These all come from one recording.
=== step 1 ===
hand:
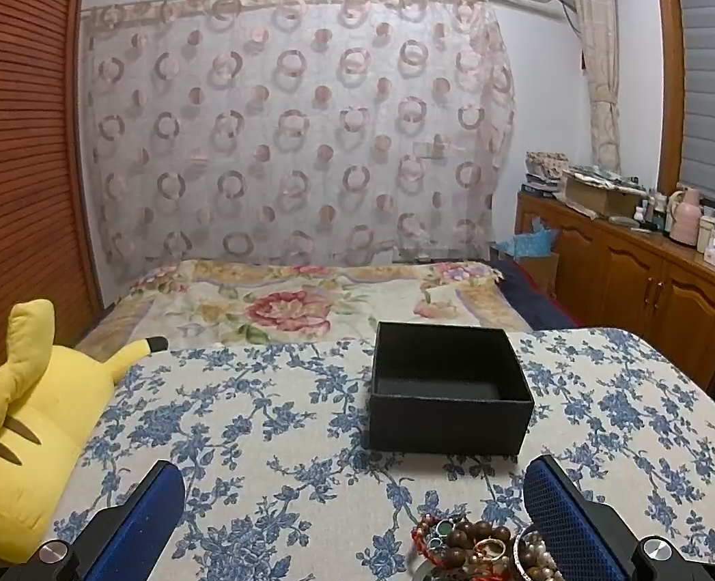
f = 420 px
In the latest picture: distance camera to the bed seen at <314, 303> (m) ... 1.312
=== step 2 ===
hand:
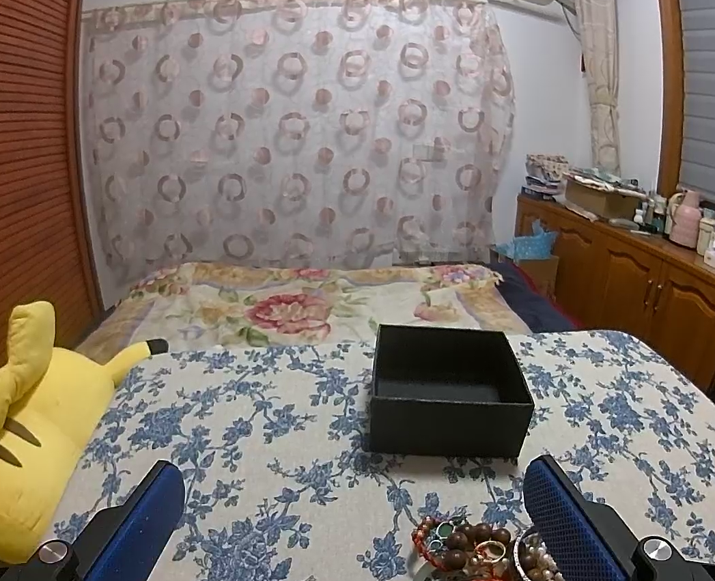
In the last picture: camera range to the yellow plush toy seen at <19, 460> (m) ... 0.381
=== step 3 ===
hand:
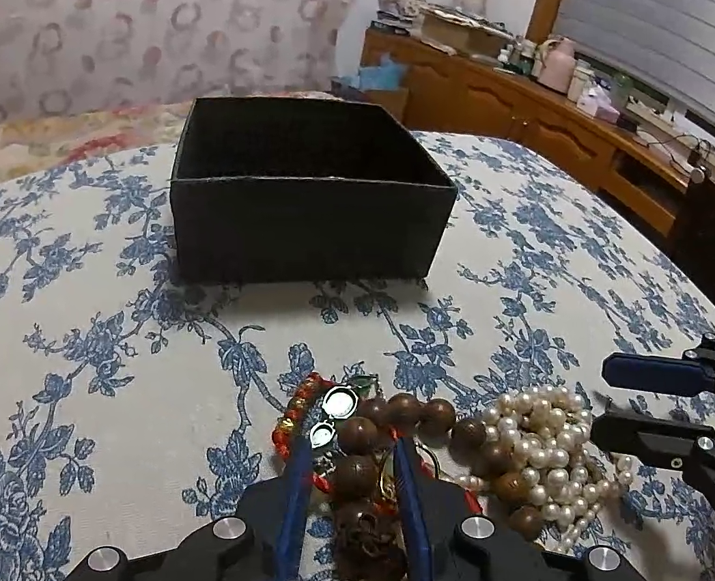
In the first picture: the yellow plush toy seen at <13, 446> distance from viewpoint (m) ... 0.391
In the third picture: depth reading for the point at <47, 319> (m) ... 0.159
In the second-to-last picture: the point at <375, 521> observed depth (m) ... 0.259
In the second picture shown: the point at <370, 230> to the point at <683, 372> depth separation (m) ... 1.119
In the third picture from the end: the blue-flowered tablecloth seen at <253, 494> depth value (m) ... 0.277
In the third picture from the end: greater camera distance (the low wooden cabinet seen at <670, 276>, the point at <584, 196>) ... point at <584, 196>
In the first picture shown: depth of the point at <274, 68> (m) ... 1.913
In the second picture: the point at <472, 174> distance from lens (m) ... 2.235
